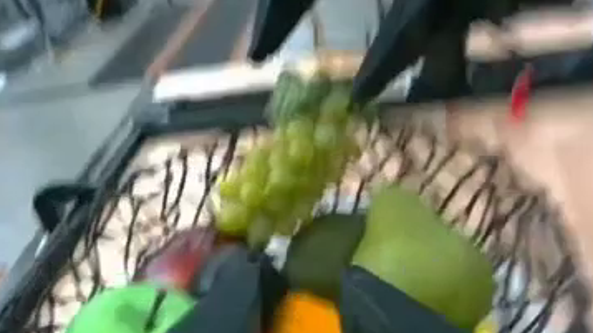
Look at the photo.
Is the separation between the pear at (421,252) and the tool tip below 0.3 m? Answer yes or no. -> Yes.
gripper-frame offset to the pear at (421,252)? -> Right 0.080 m / down 0.072 m / forward 0.163 m.
